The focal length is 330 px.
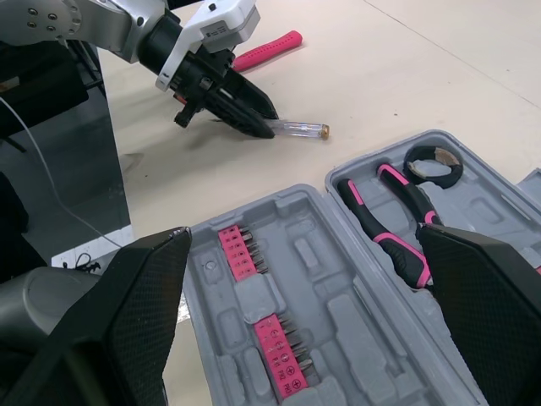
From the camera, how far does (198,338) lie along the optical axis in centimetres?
21.2

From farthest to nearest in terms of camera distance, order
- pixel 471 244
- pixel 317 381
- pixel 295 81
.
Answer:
pixel 295 81 → pixel 317 381 → pixel 471 244

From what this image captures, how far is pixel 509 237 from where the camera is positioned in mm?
228

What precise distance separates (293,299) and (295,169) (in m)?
0.127

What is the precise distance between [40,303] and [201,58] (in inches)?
10.64

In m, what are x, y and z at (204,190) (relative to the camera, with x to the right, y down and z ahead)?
(-0.062, -0.013, 0.308)

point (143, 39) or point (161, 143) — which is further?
point (161, 143)

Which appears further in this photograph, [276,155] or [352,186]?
[276,155]

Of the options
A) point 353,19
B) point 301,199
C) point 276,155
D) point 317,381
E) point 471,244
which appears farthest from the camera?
point 353,19

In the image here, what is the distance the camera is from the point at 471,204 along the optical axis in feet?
0.823

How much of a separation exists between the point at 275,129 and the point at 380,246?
167mm

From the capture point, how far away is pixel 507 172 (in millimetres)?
276

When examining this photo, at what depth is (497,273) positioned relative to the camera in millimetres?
66

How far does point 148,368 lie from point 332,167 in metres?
0.259

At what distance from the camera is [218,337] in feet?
0.719

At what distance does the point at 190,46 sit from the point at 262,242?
17.3cm

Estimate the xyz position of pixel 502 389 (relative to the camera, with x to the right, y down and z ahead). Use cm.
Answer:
(4.6, 3.7, 6.6)

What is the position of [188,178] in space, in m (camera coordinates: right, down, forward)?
(-0.080, -0.025, 0.322)

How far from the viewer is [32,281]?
0.320 m

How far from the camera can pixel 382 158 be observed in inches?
11.13

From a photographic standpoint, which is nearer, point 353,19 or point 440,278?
point 440,278

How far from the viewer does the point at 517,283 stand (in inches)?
2.45

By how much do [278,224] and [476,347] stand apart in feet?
0.648
